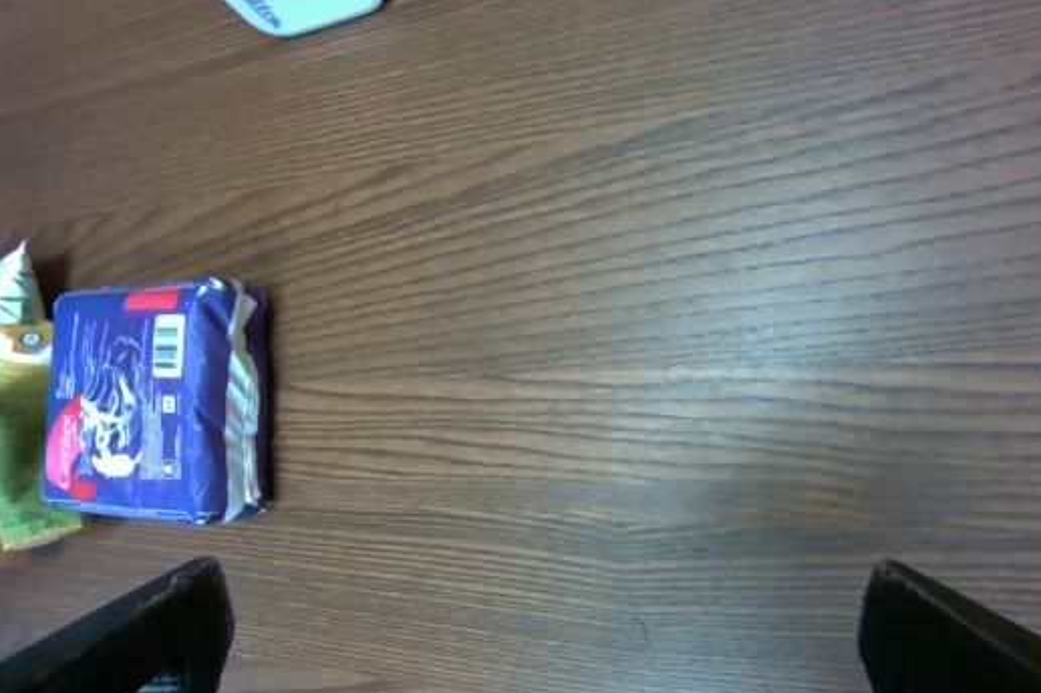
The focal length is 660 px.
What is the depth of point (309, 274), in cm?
38.5
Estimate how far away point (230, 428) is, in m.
0.358
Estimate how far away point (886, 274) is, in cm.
28.1
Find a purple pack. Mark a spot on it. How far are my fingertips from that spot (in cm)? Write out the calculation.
Where the fingertips would meet: at (540, 595), depth ≈ 9.5 cm
Purple pack: at (156, 407), depth ≈ 35.0 cm
Forward = object depth − fingertip depth = 35.0 − 9.5 = 25.5 cm
Right of the fingertips ≈ -20.8 cm
Down from the fingertips ≈ -0.7 cm
Distance = √(forward² + right² + down²) = √(25.5² + (-20.8)² + (-0.7)²) = 32.9 cm
